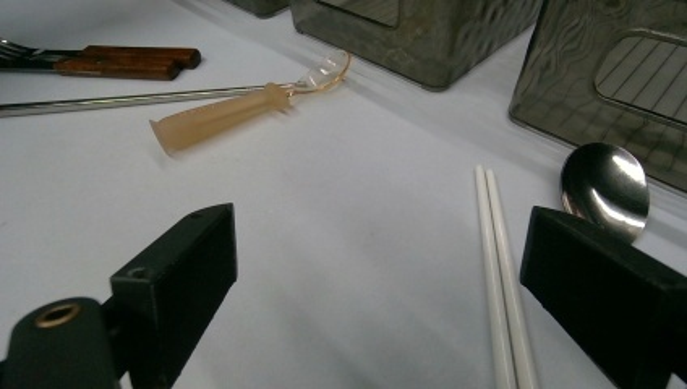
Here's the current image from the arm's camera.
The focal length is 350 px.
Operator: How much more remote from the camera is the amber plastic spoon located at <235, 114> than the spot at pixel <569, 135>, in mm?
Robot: 28 mm.
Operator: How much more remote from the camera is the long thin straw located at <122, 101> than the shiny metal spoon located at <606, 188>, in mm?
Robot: 92 mm.
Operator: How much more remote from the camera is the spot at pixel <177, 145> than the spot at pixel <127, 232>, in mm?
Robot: 30 mm.
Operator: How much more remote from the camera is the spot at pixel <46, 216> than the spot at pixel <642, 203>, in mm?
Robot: 32 mm.
